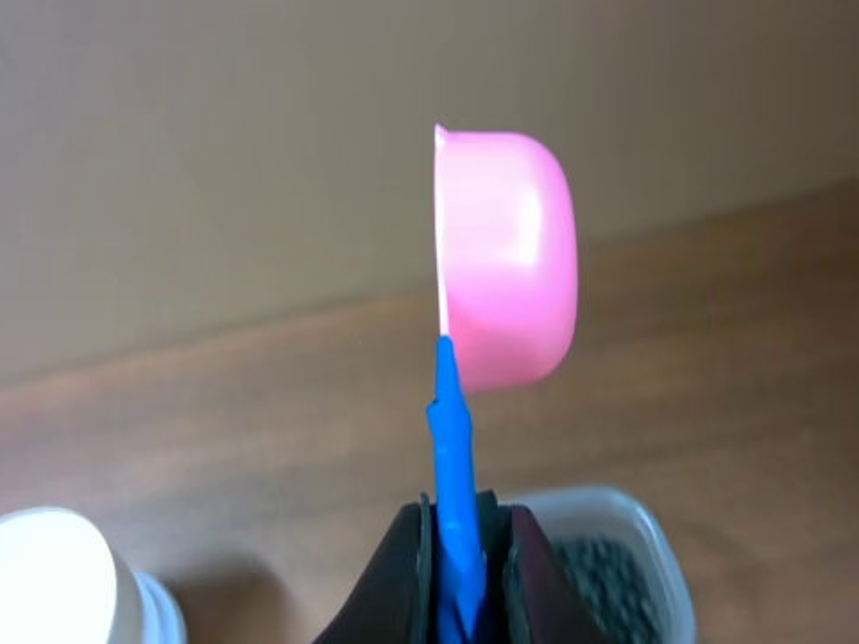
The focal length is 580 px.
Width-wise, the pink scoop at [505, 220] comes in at 3.2 cm.
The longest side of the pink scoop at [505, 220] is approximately 6.0 cm.
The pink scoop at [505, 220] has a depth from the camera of 12.7 cm.
